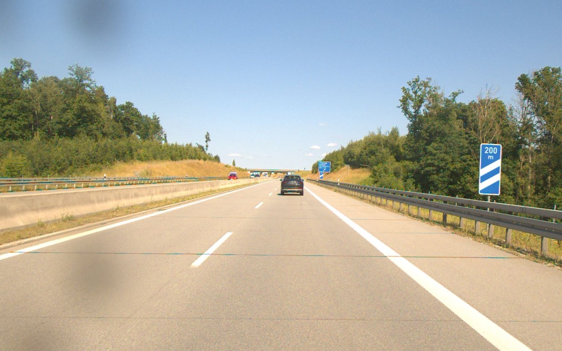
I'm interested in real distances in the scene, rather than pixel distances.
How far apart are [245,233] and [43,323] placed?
9.40m

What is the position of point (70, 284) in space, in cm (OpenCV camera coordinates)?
(-292, 145, 818)

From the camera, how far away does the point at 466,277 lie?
8.79 meters

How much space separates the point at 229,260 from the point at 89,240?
474cm

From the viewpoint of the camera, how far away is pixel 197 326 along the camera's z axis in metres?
5.97

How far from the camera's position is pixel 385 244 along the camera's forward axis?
517 inches

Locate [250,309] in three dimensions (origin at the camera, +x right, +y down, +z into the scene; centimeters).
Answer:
(-35, 147, 671)

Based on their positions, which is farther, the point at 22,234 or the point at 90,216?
the point at 90,216

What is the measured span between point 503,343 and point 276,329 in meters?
2.18

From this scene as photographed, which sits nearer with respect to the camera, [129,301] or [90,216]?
[129,301]

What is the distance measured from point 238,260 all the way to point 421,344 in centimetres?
553

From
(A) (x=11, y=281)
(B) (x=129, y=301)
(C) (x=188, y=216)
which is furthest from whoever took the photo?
(C) (x=188, y=216)

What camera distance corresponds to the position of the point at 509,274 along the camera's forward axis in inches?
361

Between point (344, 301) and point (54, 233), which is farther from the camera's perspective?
point (54, 233)

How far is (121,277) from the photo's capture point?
885 cm

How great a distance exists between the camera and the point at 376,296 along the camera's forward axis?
7.43 m

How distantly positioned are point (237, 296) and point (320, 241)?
6.45 metres

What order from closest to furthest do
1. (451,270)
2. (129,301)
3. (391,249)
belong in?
(129,301) < (451,270) < (391,249)

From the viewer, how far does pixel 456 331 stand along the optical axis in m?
5.78

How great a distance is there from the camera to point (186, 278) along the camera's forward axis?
8.67m

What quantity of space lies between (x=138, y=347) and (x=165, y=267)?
442cm

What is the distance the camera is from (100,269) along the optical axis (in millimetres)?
9503

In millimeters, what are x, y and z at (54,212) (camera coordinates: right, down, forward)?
(-6690, 1043, 17473)
